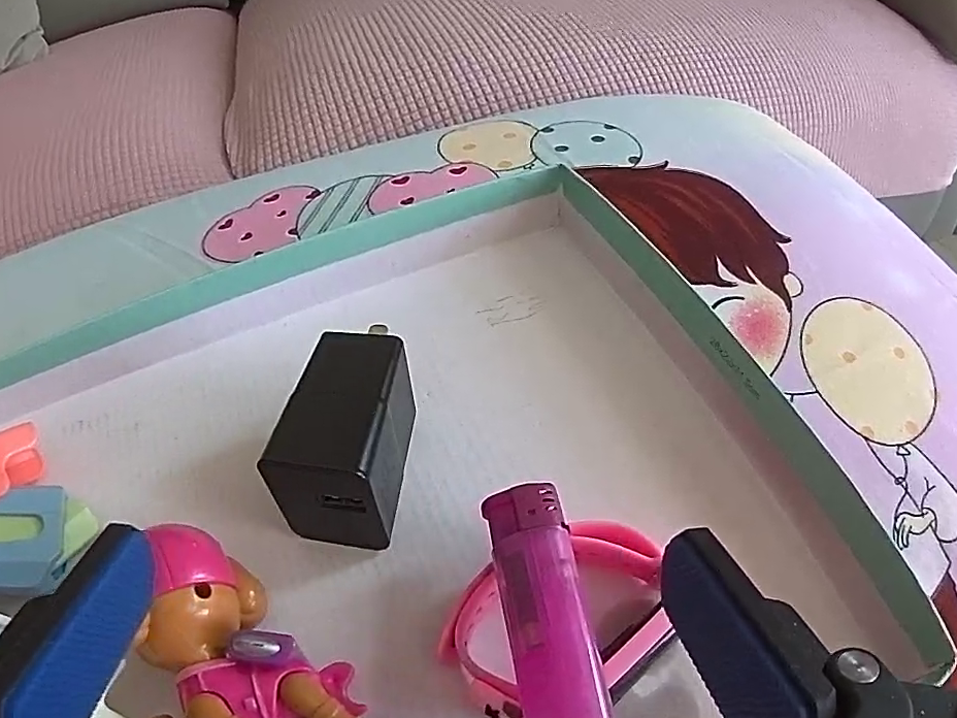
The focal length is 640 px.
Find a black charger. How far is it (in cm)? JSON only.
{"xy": [336, 455], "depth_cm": 15.9}
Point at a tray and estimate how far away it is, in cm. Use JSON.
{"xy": [565, 357], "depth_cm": 22.1}
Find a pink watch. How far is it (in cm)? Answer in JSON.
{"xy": [617, 548], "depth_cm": 15.4}
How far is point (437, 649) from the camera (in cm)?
15.9
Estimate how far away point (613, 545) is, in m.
0.155
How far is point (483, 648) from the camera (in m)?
0.154
